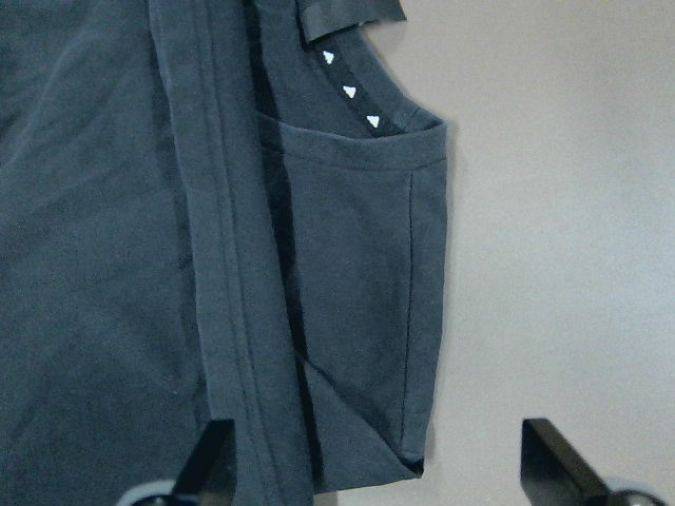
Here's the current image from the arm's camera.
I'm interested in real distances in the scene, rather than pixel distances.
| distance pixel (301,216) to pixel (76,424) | 0.15 m. |
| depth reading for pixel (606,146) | 0.25 m. |
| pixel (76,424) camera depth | 0.24 m. |
